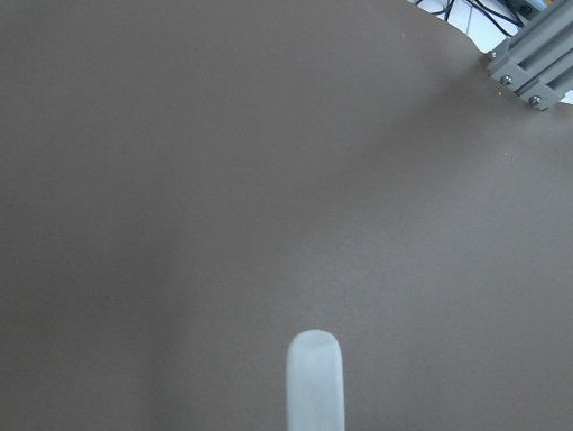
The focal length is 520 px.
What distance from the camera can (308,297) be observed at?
0.975 feet

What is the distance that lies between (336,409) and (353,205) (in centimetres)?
19.7

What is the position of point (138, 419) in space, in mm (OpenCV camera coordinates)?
(-67, 92, 235)

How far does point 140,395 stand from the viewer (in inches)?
9.43

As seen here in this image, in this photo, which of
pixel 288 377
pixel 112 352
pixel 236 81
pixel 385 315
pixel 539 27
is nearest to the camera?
pixel 288 377

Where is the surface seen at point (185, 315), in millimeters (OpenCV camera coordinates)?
(-51, 51, 263)

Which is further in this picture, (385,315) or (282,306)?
(385,315)

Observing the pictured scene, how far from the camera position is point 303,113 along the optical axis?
0.353 metres

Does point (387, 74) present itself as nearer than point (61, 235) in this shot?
No

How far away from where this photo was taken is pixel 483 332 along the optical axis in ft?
1.123

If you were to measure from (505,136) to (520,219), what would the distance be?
7.8 cm

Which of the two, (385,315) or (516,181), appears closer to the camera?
(385,315)

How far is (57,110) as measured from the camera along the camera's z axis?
0.279 metres

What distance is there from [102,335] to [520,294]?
0.925 ft

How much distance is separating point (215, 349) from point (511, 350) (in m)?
0.203

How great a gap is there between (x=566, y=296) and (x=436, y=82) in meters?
0.194

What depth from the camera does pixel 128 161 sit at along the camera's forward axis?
0.932 feet

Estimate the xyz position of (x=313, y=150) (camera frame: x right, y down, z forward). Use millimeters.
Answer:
(18, -43, 344)

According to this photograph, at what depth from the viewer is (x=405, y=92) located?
1.336 feet

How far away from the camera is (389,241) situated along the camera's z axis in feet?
1.113

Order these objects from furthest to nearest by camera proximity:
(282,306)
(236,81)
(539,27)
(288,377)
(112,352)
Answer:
(539,27), (236,81), (282,306), (112,352), (288,377)

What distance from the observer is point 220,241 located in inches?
11.33

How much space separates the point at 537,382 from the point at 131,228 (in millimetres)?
276
